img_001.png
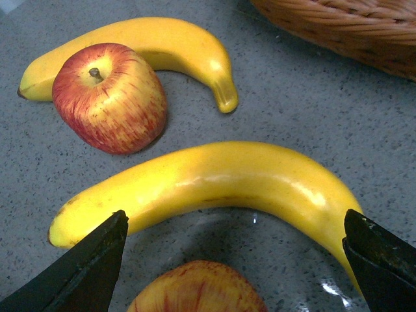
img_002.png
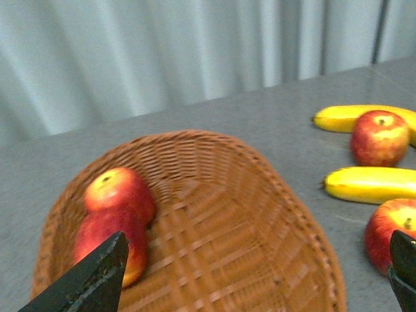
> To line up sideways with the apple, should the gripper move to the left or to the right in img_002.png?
Right
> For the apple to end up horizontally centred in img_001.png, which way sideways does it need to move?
Right
